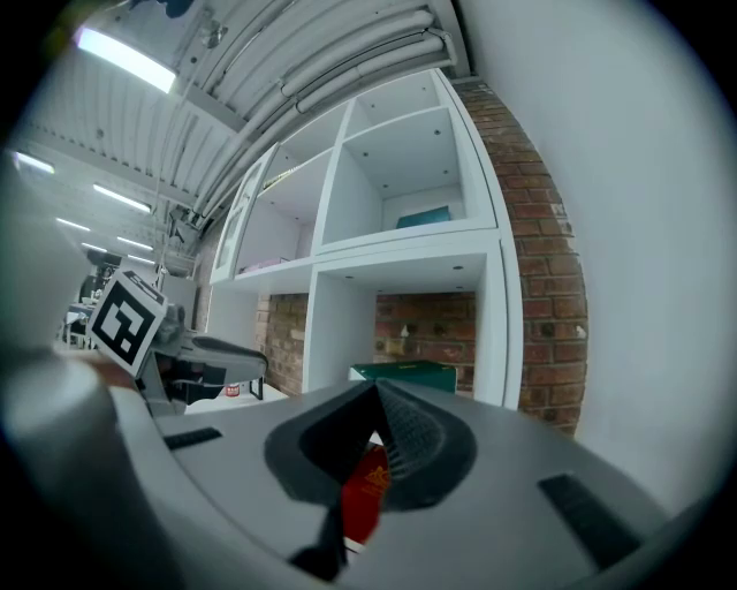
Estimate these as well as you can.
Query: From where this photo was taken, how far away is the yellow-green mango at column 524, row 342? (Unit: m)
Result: Not in view
